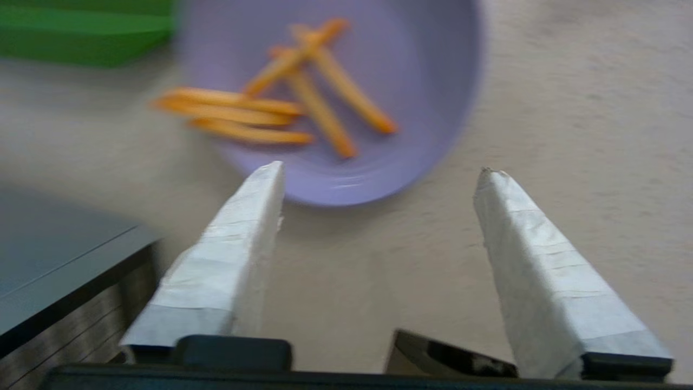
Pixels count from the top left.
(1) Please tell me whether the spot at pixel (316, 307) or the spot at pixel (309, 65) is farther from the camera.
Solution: The spot at pixel (316, 307) is farther.
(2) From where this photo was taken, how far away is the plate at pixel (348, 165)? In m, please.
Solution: Approximately 0.262m.
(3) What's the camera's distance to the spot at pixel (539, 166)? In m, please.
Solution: I'd say 0.237m.
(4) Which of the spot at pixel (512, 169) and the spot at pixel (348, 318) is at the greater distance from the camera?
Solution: The spot at pixel (348, 318) is farther.
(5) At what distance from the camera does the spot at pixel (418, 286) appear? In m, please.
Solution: 0.293m from the camera.
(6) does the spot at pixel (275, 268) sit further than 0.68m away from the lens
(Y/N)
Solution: N
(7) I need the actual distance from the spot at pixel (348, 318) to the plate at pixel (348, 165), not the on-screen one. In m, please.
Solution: My estimate is 0.143m.
